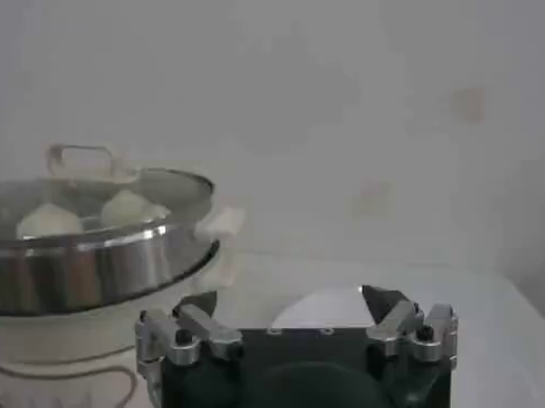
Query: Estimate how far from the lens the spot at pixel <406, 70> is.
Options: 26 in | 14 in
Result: 26 in
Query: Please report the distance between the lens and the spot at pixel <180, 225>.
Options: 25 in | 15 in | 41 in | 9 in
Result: 15 in
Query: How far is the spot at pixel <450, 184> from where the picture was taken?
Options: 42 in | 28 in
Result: 28 in
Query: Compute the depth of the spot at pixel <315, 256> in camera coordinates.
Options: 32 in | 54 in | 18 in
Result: 32 in
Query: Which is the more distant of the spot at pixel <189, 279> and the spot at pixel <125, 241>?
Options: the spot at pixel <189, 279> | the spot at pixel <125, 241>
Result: the spot at pixel <189, 279>
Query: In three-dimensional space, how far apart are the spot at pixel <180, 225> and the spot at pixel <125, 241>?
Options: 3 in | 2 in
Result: 2 in
